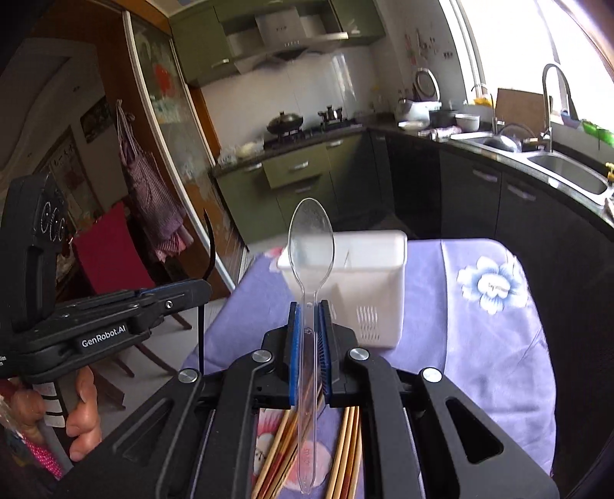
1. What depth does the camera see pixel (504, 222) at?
0.62 metres
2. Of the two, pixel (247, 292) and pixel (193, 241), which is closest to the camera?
Pixel (247, 292)
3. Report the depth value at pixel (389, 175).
1.61 metres
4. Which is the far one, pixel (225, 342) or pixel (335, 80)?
Pixel (335, 80)
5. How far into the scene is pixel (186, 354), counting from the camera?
1.29 metres
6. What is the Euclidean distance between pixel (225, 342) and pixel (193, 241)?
1.14 metres
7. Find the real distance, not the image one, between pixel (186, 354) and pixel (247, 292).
1.17 metres
